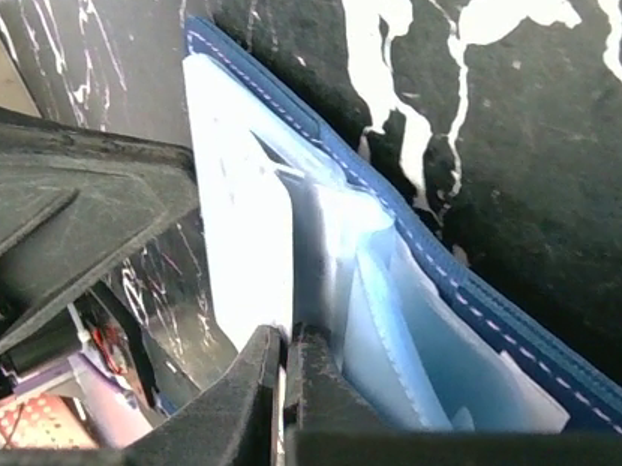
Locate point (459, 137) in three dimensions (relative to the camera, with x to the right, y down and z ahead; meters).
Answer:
(0.024, -0.015, 0.104)

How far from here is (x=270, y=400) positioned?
10.1cm

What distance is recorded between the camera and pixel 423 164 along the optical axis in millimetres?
113

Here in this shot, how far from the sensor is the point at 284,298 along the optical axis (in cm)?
14.3

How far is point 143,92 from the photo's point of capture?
0.212 m

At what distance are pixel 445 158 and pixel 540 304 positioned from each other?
0.028 meters

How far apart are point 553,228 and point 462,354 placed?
1.03 inches

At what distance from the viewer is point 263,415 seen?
94 mm

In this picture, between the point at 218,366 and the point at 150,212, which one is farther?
the point at 218,366

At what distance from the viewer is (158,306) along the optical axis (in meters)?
0.304

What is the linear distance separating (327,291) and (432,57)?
52 millimetres

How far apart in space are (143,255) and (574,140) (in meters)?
0.236

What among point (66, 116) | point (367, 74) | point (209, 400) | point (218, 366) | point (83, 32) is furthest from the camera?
point (66, 116)

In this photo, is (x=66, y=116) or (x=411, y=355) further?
(x=66, y=116)

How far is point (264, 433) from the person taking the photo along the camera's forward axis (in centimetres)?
9.1

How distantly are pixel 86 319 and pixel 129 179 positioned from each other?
0.941ft

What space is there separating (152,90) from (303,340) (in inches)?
4.41

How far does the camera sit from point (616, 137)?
81 mm

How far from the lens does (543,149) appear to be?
9.1 centimetres

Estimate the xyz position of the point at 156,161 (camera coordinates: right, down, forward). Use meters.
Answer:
(-0.043, -0.020, 0.184)

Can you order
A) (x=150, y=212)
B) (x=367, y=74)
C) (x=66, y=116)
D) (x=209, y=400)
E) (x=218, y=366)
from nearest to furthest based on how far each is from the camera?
(x=209, y=400) → (x=367, y=74) → (x=150, y=212) → (x=218, y=366) → (x=66, y=116)

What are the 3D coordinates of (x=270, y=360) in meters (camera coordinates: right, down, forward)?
(-0.007, 0.023, 0.117)

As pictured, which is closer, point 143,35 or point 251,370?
point 251,370
